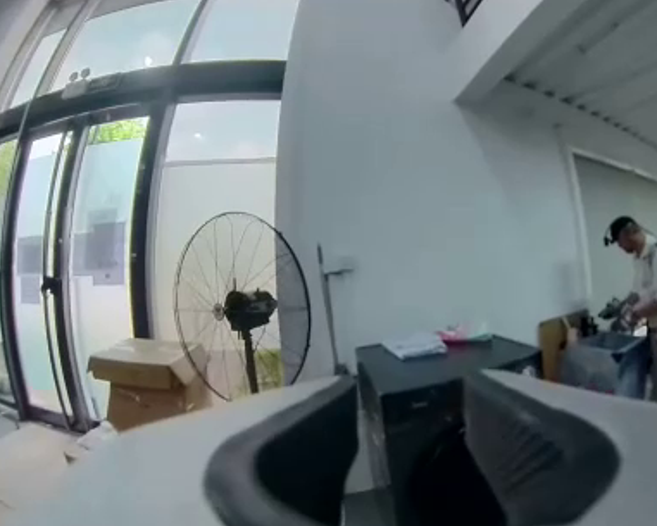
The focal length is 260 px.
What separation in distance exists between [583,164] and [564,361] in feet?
6.373

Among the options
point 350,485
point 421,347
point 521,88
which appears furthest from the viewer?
point 521,88

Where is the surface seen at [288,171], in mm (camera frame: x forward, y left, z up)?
(1395, 227, 490)

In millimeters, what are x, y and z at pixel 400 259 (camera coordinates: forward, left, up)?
(1400, -397, 17)

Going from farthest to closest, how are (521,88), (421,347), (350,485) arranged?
(521,88) → (350,485) → (421,347)

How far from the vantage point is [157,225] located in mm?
1637

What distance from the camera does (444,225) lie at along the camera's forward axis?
141.6 centimetres

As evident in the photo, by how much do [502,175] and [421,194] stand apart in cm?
66.4

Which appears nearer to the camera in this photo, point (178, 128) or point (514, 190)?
point (514, 190)

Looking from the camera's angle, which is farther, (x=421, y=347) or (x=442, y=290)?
(x=442, y=290)

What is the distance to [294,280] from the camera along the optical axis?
1.365 meters

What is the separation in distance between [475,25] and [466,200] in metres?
1.162

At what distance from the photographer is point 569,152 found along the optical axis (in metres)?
1.475

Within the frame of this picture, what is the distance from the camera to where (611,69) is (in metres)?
0.868

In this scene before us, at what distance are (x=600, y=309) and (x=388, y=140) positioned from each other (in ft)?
7.930

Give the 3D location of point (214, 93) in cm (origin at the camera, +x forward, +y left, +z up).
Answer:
(166.0, 86.6, 116.3)

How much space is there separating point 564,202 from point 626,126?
1.565 metres

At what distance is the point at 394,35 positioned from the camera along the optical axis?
145.2 cm

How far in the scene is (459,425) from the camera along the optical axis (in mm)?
628

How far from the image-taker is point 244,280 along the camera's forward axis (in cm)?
132.0

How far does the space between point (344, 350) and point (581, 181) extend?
8.485 feet

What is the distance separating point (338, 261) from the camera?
138.7 centimetres

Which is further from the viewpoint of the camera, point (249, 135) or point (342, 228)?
point (249, 135)
